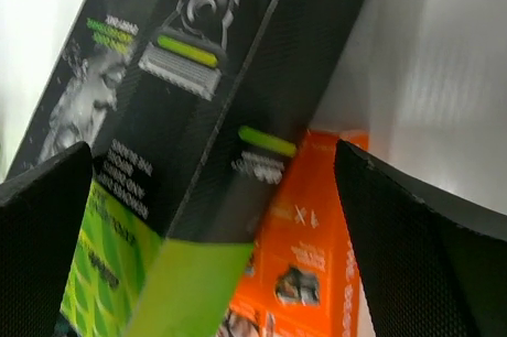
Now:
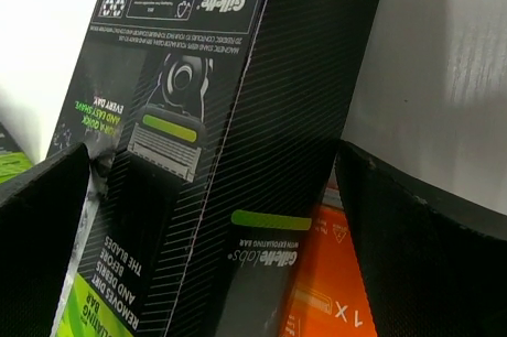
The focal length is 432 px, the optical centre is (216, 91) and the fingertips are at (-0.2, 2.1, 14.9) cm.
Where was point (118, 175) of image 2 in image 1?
[128, 89]
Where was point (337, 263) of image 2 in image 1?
[307, 176]
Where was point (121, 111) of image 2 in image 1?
[134, 31]
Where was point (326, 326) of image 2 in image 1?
[287, 230]
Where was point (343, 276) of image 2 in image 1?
[309, 187]
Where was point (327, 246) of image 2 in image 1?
[301, 162]
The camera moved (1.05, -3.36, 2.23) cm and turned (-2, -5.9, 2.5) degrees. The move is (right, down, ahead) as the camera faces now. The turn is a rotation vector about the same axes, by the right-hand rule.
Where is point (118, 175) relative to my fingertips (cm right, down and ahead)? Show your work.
In image 1: (128, 89)
Lens distortion: small
Without the rotation = (128, 89) rotated by (2, 5.9, -2.5) degrees = (173, 77)
Parallax in y = 77 - 175 = -98 px
Pixels from centre = 77 - 91 = -14 px
Depth = (focal length * move down - pixels from centre * move ahead) / parallax = (432 * (-3.36) - (-14) * 2.23) / (-98) = (-1451.52 - (-31.22)) / (-98) = -1420.3 / (-98) = 14.5 cm
Right of the camera = (x - centre x) * depth / focal length = (118 - 216) * 14.5 / 432 = -3.3 cm
Down from the camera = (y - centre y) * depth / focal length = (175 - 91) * 14.5 / 432 = 2.8 cm
From the fingertips = (right, down, depth) - fingertips = (-3.3, 2.8, 14.5) - (-0.2, 2.1, 14.9) = (-3.1, 0.7, -0.4) cm
Is that point where the fingertips would close? maybe
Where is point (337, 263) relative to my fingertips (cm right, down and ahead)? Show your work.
In image 1: (307, 176)
Lens distortion: small
Without the rotation = (307, 176) rotated by (2, 5.9, -2.5) degrees = (357, 157)
Parallax in y = 157 - 263 = -106 px
Pixels from centre = 157 - 91 = 66 px
Depth = (focal length * move down - pixels from centre * move ahead) / parallax = (432 * (-3.36) - 66 * 2.23) / (-106) = (-1451.52 - 147.18) / (-106) = -1598.7 / (-106) = 15.1 cm
Right of the camera = (x - centre x) * depth / focal length = (337 - 216) * 15.1 / 432 = 4.2 cm
Down from the camera = (y - centre y) * depth / focal length = (263 - 91) * 15.1 / 432 = 6.0 cm
From the fingertips = (right, down, depth) - fingertips = (4.2, 6.0, 15.1) - (-0.2, 2.1, 14.9) = (4.4, 3.9, 0.2) cm
Is that point where the fingertips would close? no
